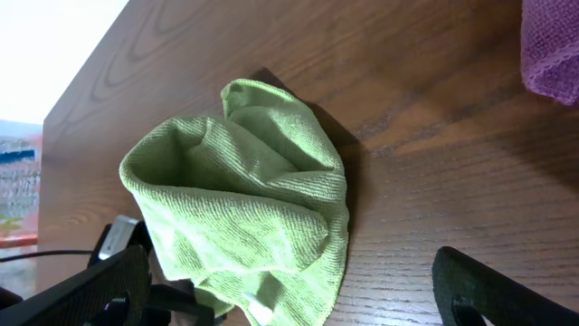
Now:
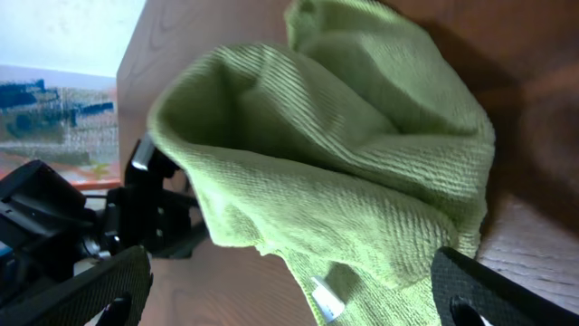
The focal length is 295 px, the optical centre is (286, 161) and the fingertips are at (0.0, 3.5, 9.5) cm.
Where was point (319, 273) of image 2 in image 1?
[251, 290]
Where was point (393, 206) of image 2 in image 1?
[289, 209]
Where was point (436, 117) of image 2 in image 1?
[315, 160]
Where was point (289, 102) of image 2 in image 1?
[224, 154]
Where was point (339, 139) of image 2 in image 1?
[257, 176]
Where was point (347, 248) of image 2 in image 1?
[267, 254]
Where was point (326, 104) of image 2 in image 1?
[249, 154]
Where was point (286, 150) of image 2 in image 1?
[221, 185]
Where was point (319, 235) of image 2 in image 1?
[246, 245]
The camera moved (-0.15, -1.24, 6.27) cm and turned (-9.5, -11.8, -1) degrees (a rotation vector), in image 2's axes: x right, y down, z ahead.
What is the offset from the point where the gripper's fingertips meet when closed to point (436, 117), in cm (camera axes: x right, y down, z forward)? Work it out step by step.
Same point in image 1: (315, 160)
Lens distortion: small
Without the rotation = (315, 160) rotated by (9.5, 11.8, 1) degrees = (380, 110)
Shift in x = 380 - 436 = -56 px
Pixels from centre = 380 - 286 = 94 px
Depth = (focal length * move right - pixels from centre * move ahead) / shift = (295 * (-0.15) - 94 * 6.27) / (-56) = (-44.25 - 589.38) / (-56) = -633.63 / (-56) = 11.3 cm
Right of the camera = (x - centre x) * depth / focal length = (436 - 286) * 11.3 / 295 = 5.7 cm
Down from the camera = (y - centre y) * depth / focal length = (117 - 161) * 11.3 / 295 = -1.7 cm
Offset = (right, down, depth) - fingertips = (5.7, -1.7, 11.3) - (0.0, 3.5, 9.5) = (5.7, -5.2, 1.8) cm
Would the fingertips close on that exact spot? no
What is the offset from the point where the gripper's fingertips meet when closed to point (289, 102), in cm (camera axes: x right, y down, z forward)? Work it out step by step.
Same point in image 1: (224, 154)
Lens distortion: small
Without the rotation = (224, 154) rotated by (9.5, 11.8, 1) degrees = (286, 104)
Shift in x = 286 - 289 = -3 px, too small to triangulate
Depth: about 12.6 cm
Right of the camera = (x - centre x) * depth / focal length = (289 - 286) * 12.6 / 295 = 0.1 cm
Down from the camera = (y - centre y) * depth / focal length = (102 - 161) * 12.6 / 295 = -2.5 cm
Offset = (right, down, depth) - fingertips = (0.1, -2.5, 12.6) - (0.0, 3.5, 9.5) = (0.1, -6.0, 3.1) cm
Would the fingertips close on that exact spot? no
